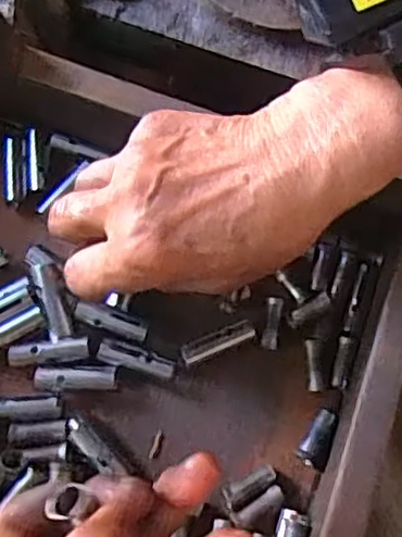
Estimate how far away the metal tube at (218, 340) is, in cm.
34.0
